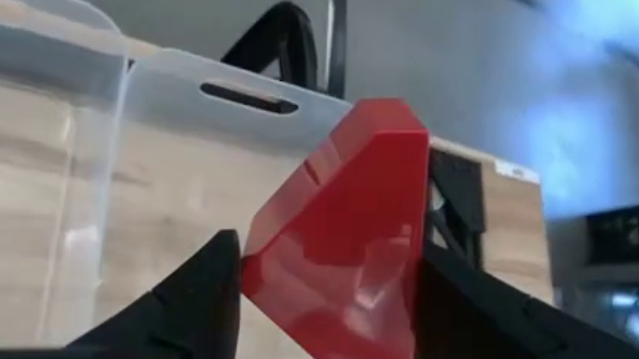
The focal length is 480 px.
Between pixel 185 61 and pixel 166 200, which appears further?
pixel 166 200

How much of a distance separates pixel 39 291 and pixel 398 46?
1.71 meters

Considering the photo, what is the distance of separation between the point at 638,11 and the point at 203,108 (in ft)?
11.96

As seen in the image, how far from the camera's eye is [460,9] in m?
2.08

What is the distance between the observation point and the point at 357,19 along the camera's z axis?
1.71 metres

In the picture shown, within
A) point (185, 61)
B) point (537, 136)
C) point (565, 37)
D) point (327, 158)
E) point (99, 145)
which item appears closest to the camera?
point (327, 158)

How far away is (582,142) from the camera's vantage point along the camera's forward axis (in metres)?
2.36

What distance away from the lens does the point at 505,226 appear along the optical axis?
17.92 inches

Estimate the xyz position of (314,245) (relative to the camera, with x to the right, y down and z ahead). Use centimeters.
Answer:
(-0.1, 1.3, 9.6)

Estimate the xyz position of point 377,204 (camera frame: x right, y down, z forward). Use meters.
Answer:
(0.011, 0.005, 0.094)

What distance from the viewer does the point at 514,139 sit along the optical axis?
6.735ft

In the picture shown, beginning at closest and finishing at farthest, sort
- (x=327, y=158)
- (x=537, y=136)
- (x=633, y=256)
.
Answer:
(x=327, y=158)
(x=633, y=256)
(x=537, y=136)

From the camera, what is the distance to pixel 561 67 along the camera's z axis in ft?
7.95

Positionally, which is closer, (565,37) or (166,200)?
(166,200)

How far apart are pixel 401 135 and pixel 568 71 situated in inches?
106.49

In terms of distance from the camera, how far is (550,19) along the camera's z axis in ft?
8.15

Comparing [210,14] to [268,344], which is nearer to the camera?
[268,344]

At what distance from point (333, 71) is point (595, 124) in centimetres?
159.0

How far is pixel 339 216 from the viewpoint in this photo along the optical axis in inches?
3.73

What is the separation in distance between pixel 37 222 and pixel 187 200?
0.08 meters

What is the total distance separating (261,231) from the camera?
10.5cm

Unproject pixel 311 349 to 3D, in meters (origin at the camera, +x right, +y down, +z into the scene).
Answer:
(-0.002, 0.036, 0.104)

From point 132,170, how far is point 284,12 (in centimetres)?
14.8
